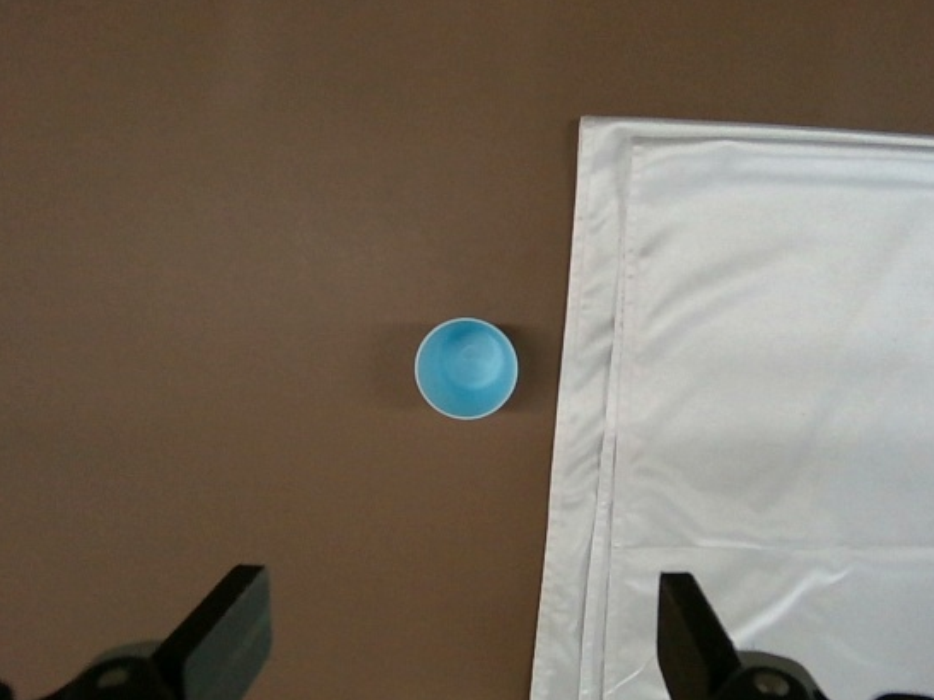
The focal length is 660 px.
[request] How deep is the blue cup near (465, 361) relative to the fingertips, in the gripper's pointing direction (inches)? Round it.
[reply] about 16 in
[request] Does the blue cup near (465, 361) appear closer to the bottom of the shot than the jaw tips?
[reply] no
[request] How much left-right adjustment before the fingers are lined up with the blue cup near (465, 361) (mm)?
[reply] left: 27 mm
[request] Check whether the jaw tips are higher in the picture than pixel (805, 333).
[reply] no
